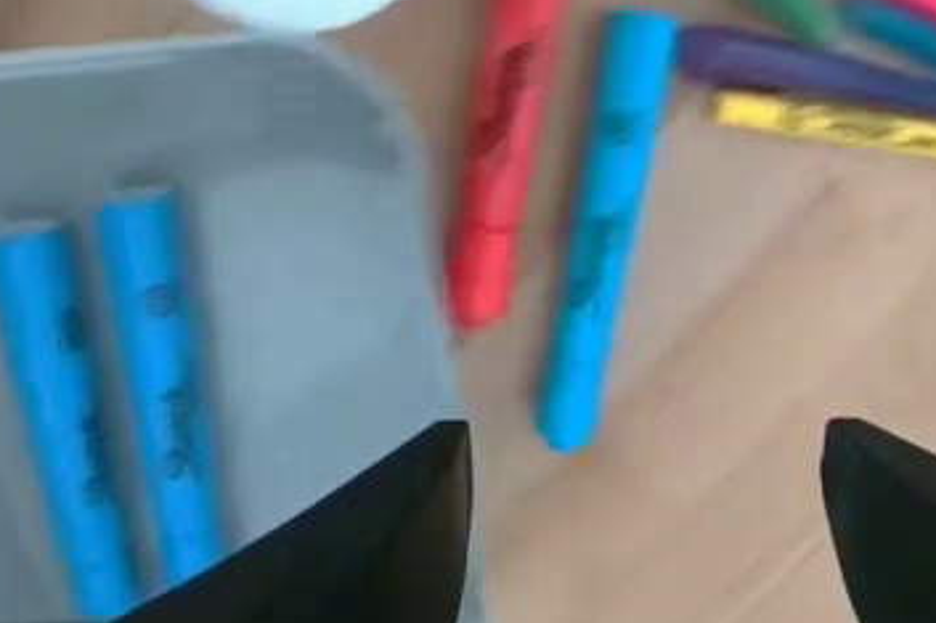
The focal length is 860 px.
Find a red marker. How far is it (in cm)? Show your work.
Pixel: (513, 83)
Opposite edges: (476, 75), (546, 86)
Size in the image = √((546 - 476)² + (86 - 75)²) = 71 px
Real size ≈ 1.7 cm
Depth = focal length · real size / size in the image = 860 · 1.7 / 71 = 20.6 cm
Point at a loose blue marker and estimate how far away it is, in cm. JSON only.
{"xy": [597, 229], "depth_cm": 22.5}
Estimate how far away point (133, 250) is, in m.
0.203
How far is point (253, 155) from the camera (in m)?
0.215
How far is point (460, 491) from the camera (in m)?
0.098
